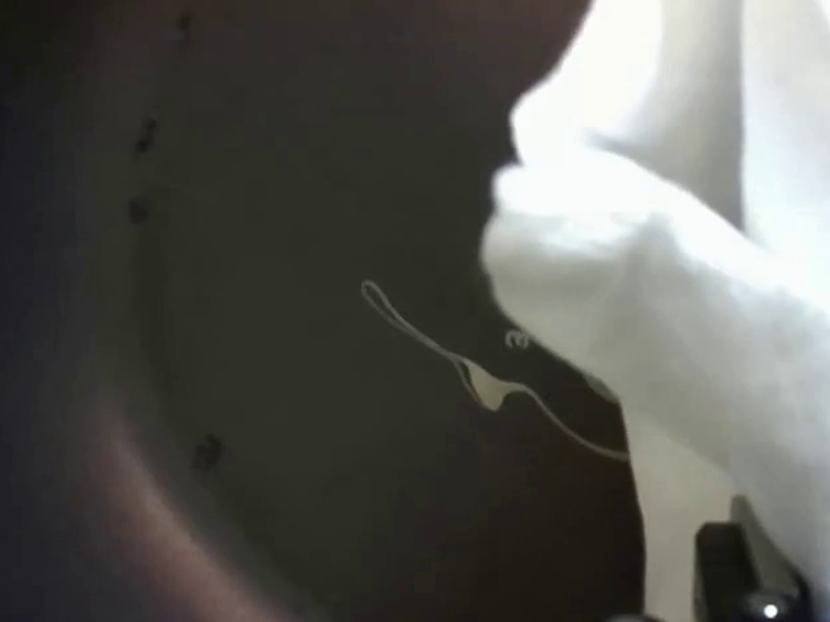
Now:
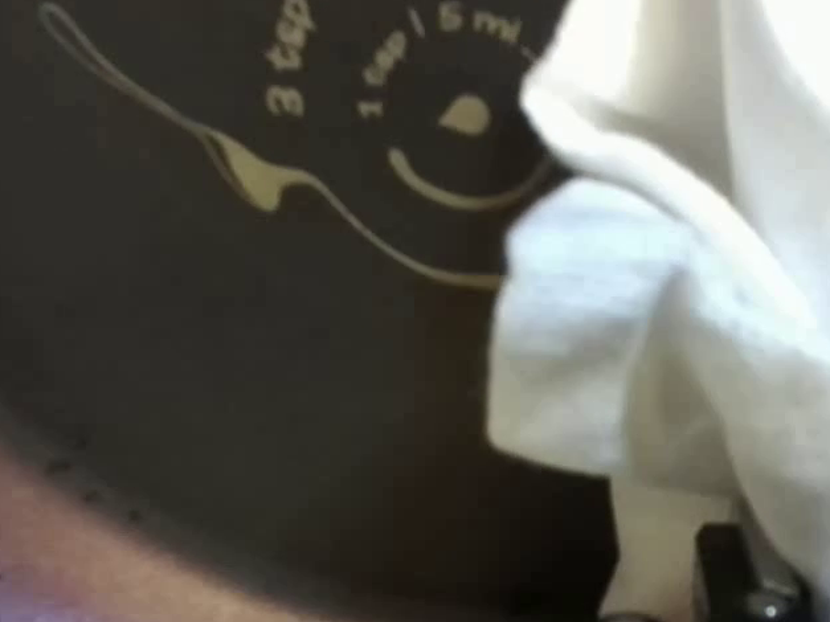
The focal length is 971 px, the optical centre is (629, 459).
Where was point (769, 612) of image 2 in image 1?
on the gripper
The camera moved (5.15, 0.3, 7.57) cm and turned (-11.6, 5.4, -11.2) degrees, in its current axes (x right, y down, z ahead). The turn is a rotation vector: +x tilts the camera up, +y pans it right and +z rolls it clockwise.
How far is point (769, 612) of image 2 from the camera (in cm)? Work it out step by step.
Same point in image 1: it moves with the camera, so can't triangulate
Depth by eye ~ 12.8 cm
